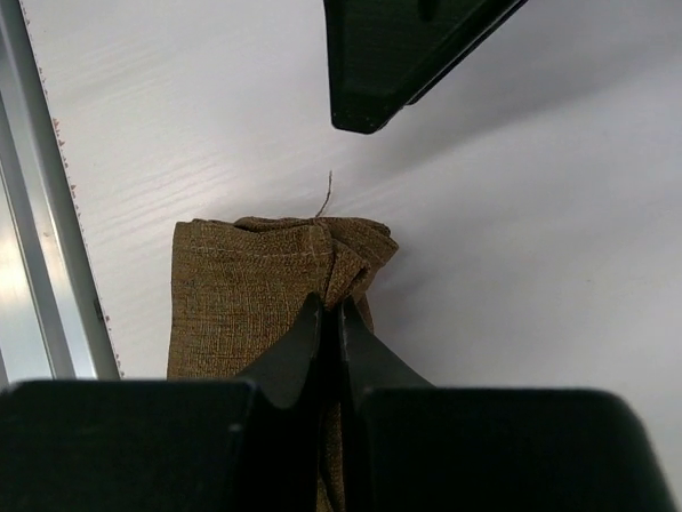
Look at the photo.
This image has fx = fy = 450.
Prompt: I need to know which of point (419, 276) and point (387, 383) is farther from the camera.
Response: Between point (419, 276) and point (387, 383), the one lying at greater depth is point (419, 276).

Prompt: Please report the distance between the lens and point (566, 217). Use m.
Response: The camera sees point (566, 217) at a depth of 0.171 m.

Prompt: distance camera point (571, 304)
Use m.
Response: Point (571, 304) has a depth from the camera of 0.167 m.

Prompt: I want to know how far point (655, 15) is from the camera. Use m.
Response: The estimated depth of point (655, 15) from the camera is 0.176 m.

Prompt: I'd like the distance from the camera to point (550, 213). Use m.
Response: Looking through the camera, point (550, 213) is about 0.172 m away.

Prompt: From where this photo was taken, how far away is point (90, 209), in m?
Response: The range from the camera to point (90, 209) is 0.193 m.

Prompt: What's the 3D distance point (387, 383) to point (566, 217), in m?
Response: A string stretched from point (387, 383) to point (566, 217) would measure 0.127 m.

